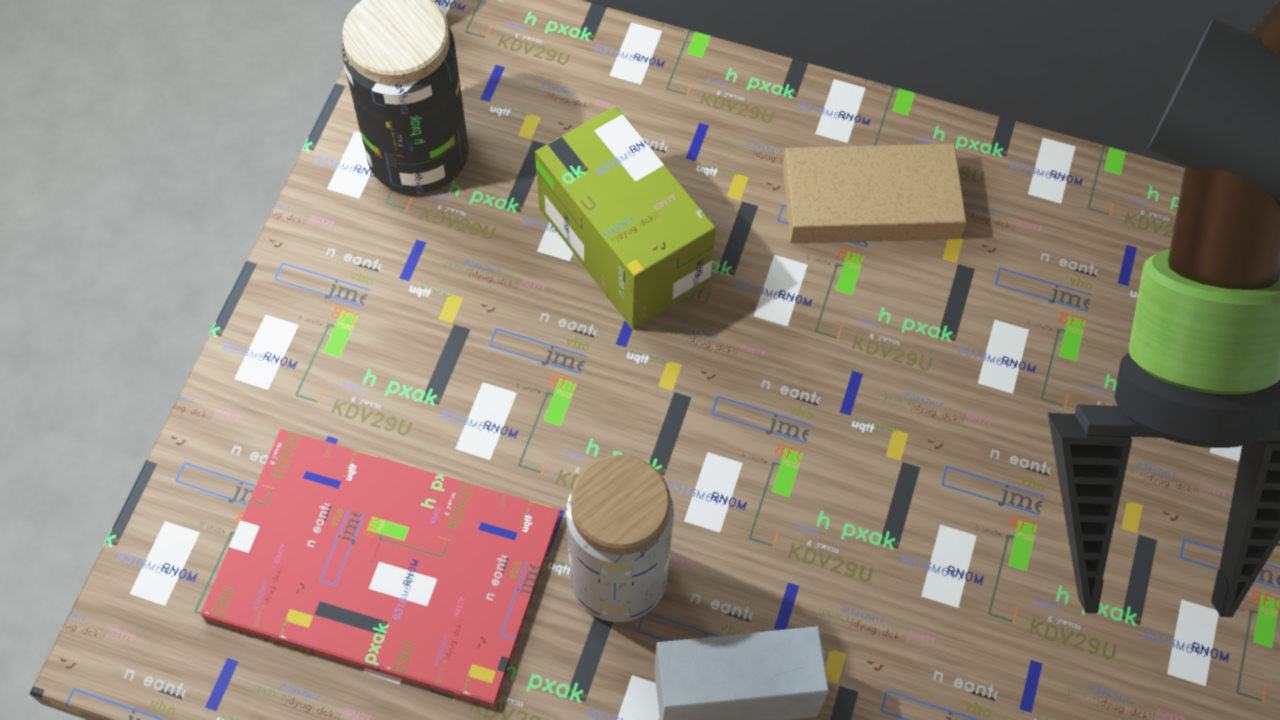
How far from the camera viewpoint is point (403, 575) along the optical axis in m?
1.092

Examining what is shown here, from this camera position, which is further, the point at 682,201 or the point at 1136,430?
the point at 682,201

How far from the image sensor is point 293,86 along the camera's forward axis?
211.8cm

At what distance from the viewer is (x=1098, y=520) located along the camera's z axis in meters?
0.770

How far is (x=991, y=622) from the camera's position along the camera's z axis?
1.097 metres

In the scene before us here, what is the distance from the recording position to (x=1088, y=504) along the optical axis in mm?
779

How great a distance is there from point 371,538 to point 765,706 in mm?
284

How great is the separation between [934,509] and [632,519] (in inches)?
10.27

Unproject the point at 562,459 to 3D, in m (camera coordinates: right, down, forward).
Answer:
(-0.053, 0.069, 1.142)

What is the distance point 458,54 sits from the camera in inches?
50.80

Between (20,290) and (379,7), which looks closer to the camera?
(379,7)

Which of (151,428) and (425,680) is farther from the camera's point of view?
(151,428)

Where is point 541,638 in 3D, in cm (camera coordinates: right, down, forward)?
(-6.5, 18.3, 108.6)

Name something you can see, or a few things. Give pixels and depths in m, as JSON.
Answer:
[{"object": "box", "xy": [624, 216], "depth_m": 1.136}, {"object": "book", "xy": [384, 566], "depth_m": 1.095}]

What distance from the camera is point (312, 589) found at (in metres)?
1.087

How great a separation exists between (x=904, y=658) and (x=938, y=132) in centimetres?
41.6

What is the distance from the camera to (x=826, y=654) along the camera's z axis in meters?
1.085

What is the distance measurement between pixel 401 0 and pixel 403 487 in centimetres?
33.0
